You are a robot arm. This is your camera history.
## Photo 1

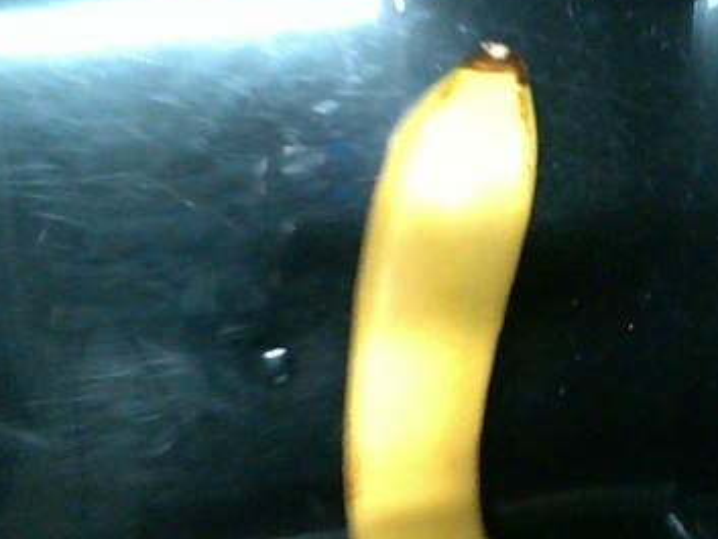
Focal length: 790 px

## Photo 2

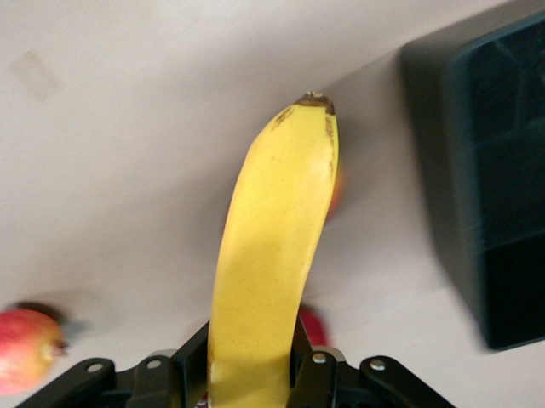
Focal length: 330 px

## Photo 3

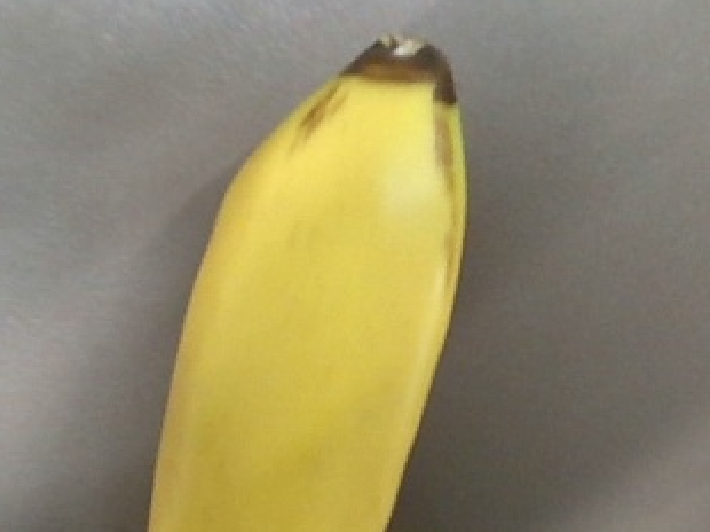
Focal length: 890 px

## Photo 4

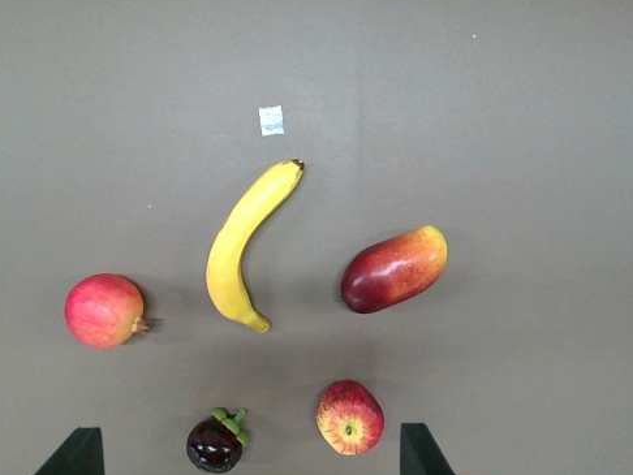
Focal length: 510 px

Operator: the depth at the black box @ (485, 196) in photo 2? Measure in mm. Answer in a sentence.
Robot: The black box @ (485, 196) in photo 2 lies at roughly 308 mm from the camera.
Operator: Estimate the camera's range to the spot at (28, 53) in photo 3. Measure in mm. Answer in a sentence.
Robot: From where the picture was taken, the spot at (28, 53) in photo 3 is about 129 mm away.
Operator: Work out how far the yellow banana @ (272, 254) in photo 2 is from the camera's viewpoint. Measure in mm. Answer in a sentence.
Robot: The camera is separated from the yellow banana @ (272, 254) in photo 2 by 111 mm.
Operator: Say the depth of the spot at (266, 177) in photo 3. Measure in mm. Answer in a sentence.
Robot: From the lens, the spot at (266, 177) in photo 3 is about 104 mm away.
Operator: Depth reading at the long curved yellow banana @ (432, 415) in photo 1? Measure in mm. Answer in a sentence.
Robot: The camera sees the long curved yellow banana @ (432, 415) in photo 1 at a depth of 182 mm.
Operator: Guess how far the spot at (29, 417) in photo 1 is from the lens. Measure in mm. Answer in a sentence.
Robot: The picture puts the spot at (29, 417) in photo 1 at a depth of 217 mm.
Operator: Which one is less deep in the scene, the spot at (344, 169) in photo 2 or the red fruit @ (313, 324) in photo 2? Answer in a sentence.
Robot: When the spot at (344, 169) in photo 2 and the red fruit @ (313, 324) in photo 2 are compared by distance to the camera, the closer is the spot at (344, 169) in photo 2.
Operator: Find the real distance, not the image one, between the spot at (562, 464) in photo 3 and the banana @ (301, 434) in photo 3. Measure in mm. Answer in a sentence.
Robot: The Euclidean distance from the spot at (562, 464) in photo 3 to the banana @ (301, 434) in photo 3 measures 72 mm.
